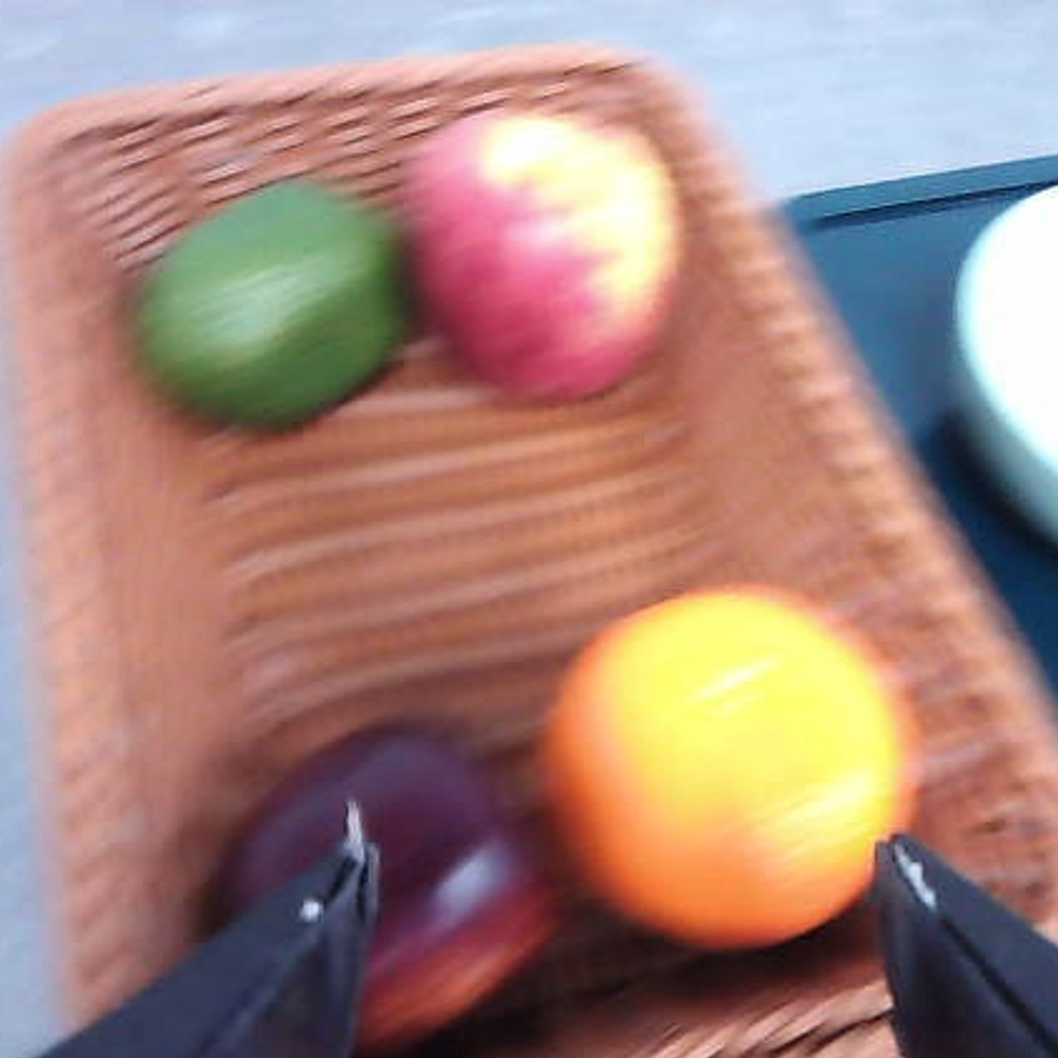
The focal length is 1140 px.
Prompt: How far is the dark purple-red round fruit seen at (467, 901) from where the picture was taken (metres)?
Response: Roughly 0.212 m from the viewpoint.

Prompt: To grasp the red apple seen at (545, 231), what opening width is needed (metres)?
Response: It's about 0.071 m across.

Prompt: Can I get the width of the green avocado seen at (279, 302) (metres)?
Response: Looks like 0.075 m.

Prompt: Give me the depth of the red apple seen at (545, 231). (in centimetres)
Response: About 29.0 cm from the camera.

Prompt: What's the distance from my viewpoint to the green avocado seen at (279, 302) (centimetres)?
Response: Somewhere near 29.3 cm.

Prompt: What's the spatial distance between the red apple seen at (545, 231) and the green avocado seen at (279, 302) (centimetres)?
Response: approx 7.0 cm

